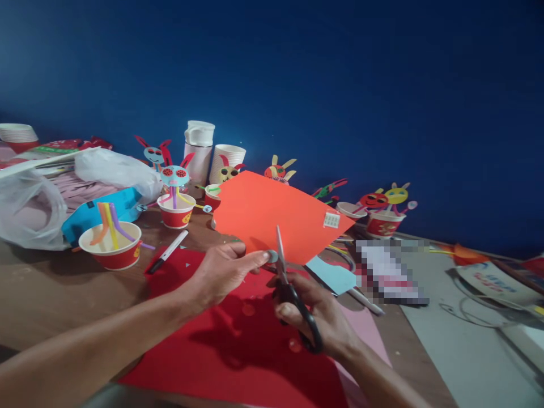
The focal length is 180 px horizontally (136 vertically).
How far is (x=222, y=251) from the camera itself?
0.685ft

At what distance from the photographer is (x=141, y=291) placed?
228 mm

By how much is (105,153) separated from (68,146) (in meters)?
0.35

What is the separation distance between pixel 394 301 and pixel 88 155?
0.65 metres

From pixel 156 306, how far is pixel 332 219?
244mm

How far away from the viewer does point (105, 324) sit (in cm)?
13.7

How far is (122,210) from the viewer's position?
0.28 metres

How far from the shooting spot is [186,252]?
12.53 inches

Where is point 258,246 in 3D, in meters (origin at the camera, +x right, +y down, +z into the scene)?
(-0.018, 0.072, 0.230)

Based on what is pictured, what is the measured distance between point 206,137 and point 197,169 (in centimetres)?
10.1

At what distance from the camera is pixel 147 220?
34.3cm

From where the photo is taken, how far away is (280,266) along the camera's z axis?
22.5 centimetres

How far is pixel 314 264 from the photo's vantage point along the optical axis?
39.1cm

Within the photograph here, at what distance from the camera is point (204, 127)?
0.36m

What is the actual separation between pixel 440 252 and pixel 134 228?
0.73 meters

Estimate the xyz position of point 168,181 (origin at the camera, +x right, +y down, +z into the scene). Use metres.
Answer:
(-0.202, -0.059, 0.311)

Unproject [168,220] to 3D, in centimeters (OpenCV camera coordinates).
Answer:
(-22.8, 4.8, 35.4)
